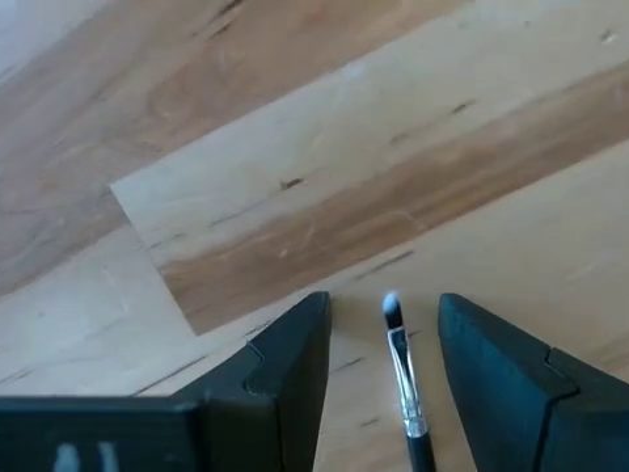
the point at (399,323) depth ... 108 mm.
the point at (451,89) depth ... 95 mm.
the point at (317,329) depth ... 83 mm.
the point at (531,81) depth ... 93 mm.
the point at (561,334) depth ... 105 mm.
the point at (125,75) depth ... 101 mm.
